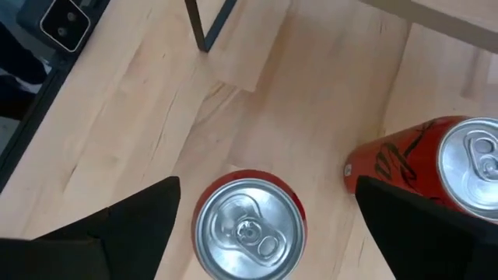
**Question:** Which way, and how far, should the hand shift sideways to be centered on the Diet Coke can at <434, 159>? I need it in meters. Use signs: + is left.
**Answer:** -0.091

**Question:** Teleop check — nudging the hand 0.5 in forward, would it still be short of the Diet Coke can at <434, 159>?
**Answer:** yes

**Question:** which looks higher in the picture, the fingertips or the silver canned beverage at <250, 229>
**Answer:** the fingertips

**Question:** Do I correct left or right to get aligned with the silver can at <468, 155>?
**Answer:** right

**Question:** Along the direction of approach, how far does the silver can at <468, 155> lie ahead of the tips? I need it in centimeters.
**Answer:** 2.6

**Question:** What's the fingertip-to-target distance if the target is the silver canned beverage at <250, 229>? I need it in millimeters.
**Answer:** 31

